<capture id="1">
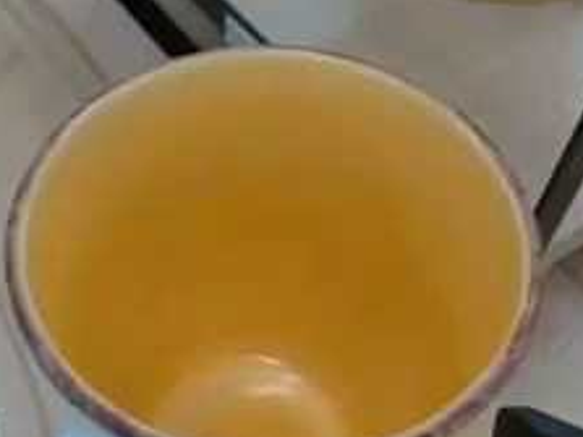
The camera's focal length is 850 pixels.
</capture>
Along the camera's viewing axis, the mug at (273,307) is 19.9 centimetres out.
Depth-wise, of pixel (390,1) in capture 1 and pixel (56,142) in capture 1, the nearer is pixel (56,142) in capture 1.
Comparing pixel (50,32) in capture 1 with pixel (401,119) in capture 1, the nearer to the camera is pixel (401,119) in capture 1.
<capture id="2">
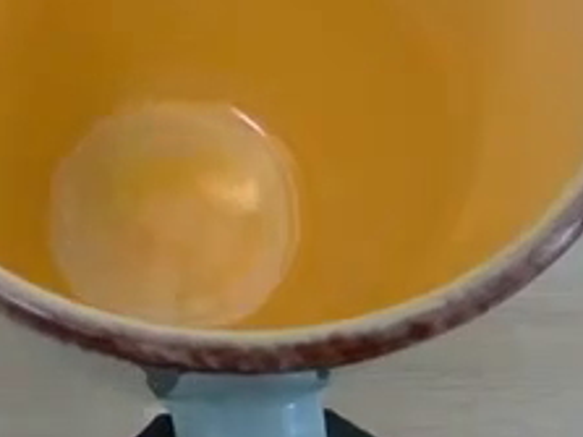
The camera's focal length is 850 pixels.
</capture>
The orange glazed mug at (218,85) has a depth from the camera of 13.4 centimetres.
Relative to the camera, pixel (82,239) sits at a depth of 12.9 centimetres.
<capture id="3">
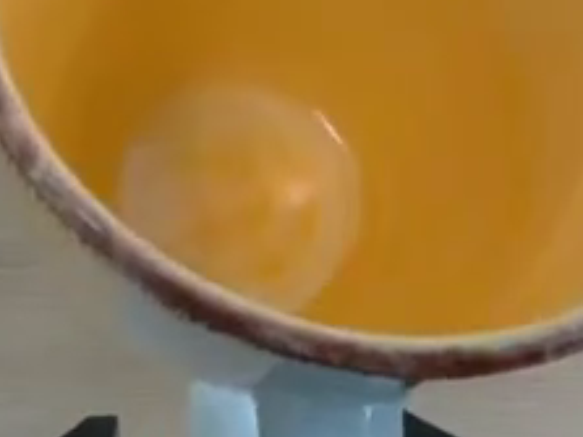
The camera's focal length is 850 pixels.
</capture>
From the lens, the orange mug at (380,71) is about 12.1 centimetres away.
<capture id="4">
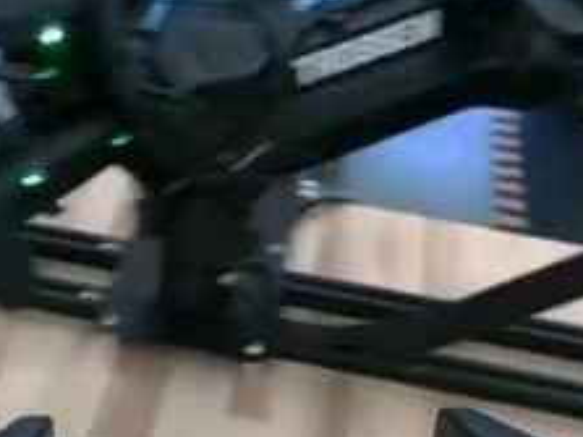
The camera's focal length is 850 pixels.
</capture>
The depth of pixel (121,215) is 68.1 centimetres.
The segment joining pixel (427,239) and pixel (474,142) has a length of 141.9 centimetres.
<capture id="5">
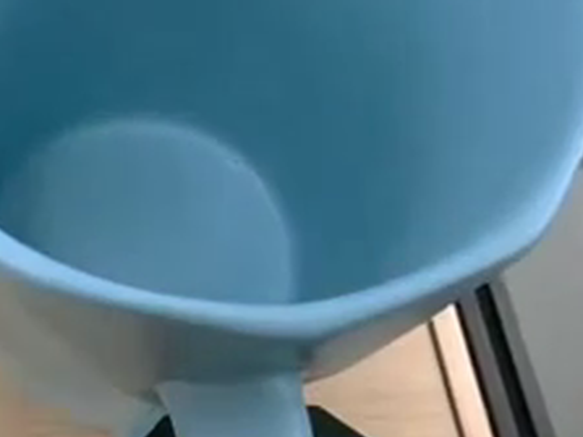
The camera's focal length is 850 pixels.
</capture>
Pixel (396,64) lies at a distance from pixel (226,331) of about 6.5 centimetres.
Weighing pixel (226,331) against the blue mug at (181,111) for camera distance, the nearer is pixel (226,331).
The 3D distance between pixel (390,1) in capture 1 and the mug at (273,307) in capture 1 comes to 10.9 centimetres.
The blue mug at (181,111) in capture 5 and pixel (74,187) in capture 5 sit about 2.3 centimetres from each other.
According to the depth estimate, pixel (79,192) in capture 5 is 13.9 centimetres from the camera.
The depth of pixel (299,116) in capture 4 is 52.2 centimetres.
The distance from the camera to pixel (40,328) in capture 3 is 16.0 centimetres.
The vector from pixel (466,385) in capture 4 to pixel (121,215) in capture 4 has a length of 29.5 centimetres.
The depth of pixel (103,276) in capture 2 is 12.8 centimetres.
